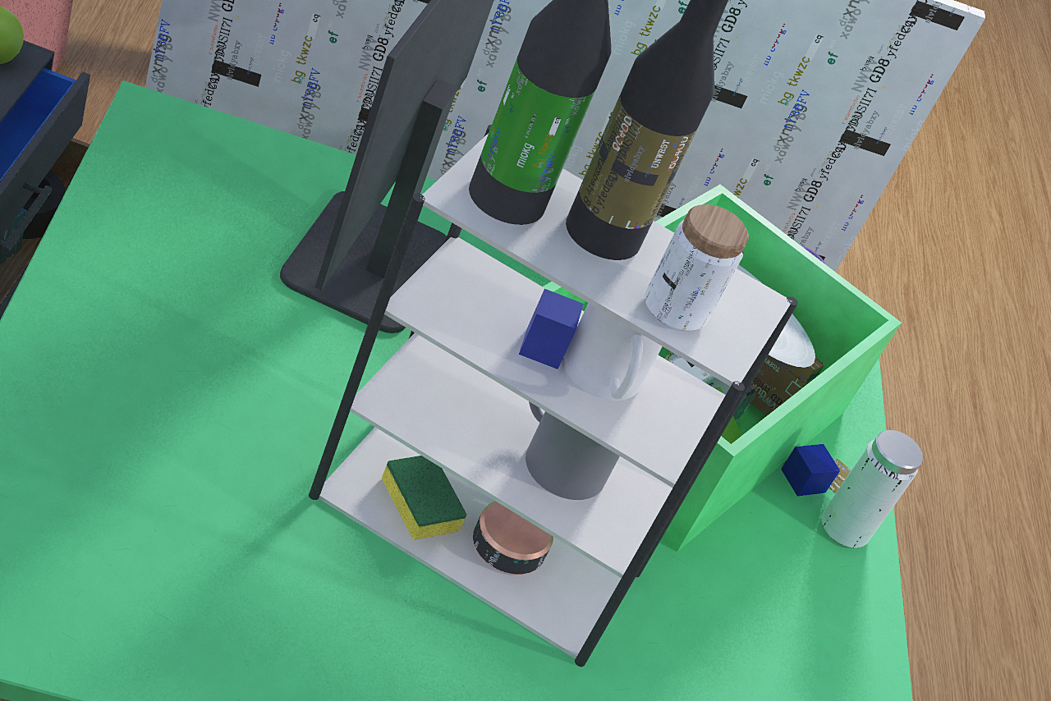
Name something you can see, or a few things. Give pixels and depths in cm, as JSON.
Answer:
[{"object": "cube", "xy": [810, 469], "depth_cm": 204.0}, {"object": "block", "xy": [551, 328], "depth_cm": 161.7}]

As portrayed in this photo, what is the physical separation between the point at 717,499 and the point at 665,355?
1.023 feet

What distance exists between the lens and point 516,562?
1.803 meters

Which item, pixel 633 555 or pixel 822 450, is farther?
pixel 822 450

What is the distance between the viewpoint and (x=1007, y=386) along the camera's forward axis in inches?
135.31

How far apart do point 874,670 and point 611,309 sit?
64.4 cm

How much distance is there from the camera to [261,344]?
196.0 centimetres

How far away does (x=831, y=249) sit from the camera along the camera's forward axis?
8.654 feet

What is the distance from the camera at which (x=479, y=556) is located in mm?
1826

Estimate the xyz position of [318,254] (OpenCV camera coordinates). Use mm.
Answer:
(-260, -121, 2090)

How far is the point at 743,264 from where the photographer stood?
2.202m

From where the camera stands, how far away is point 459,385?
5.899ft

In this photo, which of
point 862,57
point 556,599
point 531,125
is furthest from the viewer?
point 862,57

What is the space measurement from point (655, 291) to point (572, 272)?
81mm

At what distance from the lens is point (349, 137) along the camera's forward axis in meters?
2.584

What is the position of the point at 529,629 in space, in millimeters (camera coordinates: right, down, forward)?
(4, 299, 1781)

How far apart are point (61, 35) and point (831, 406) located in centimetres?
176.1

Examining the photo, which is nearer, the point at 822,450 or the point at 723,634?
the point at 723,634
